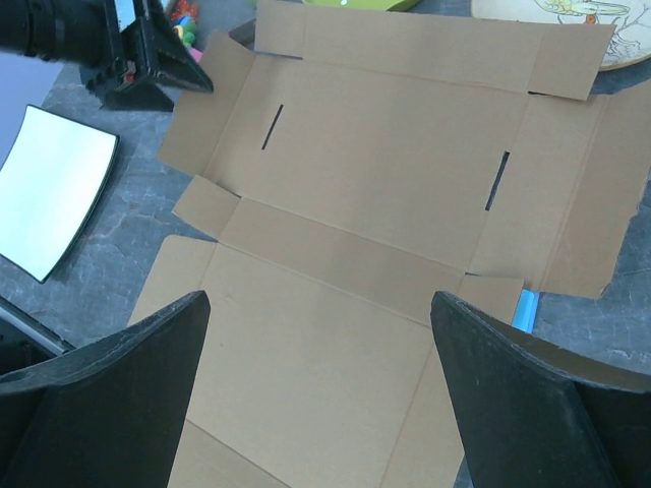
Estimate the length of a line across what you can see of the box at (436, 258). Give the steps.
Actual span ≈ 45.0 cm
Endpoints: (166, 239), (613, 272)
Span in the image = √((613 - 166)² + (272 - 239)²) = 448 px
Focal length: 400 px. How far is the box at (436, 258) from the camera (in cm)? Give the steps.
Distance from the camera = focal length × actual span / span in the image = 400 × 45.0 / 448 = 40.2 cm
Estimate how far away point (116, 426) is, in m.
0.084
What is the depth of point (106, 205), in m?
0.523
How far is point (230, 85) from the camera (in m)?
0.494
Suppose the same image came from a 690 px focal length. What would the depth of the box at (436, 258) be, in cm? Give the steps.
Distance from the camera = focal length × actual span / span in the image = 690 × 45.0 / 448 = 69.3 cm
